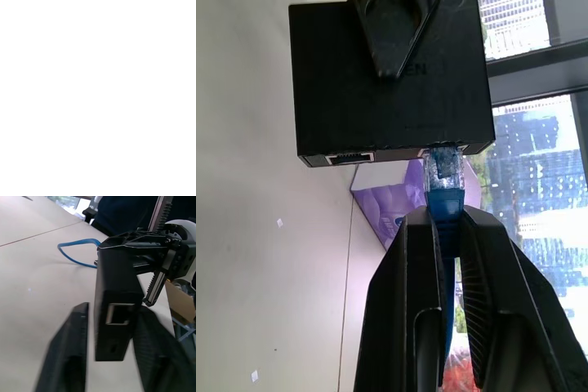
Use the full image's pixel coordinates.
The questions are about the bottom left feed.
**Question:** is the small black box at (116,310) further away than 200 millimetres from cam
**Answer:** no

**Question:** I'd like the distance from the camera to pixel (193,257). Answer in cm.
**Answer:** 14.4

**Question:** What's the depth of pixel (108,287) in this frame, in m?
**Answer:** 0.073

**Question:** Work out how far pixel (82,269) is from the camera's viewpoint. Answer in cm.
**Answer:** 35.6

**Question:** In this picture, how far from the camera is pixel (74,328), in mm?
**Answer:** 66

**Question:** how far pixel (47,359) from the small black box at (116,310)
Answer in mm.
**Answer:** 37

